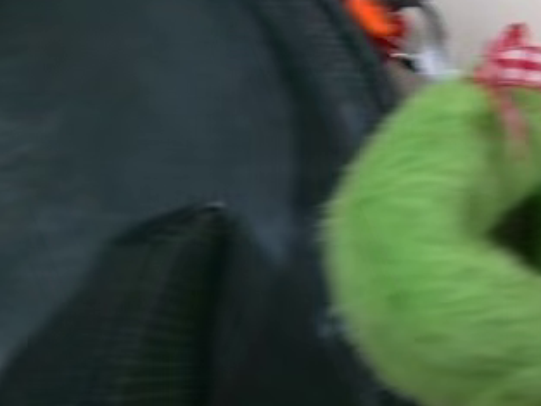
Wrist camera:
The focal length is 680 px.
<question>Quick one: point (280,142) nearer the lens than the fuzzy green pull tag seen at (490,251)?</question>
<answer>No.</answer>
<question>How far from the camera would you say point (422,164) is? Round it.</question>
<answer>~9 centimeters.</answer>
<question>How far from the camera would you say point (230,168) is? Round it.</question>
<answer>~11 centimeters.</answer>
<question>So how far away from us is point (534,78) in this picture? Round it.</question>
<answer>~11 centimeters.</answer>
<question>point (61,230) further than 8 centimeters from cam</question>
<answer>Yes.</answer>
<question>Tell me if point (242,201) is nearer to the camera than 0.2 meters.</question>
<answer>Yes.</answer>
